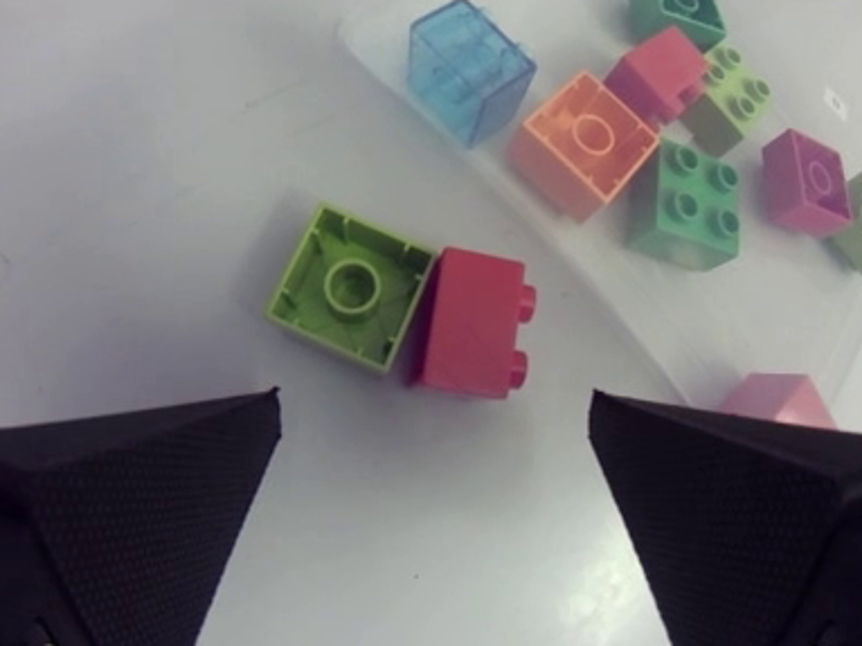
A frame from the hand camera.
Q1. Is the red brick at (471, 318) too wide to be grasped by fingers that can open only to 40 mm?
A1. No.

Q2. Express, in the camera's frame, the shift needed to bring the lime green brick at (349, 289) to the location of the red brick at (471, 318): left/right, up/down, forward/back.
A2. 29 mm to the right, 6 mm down, 14 mm back.

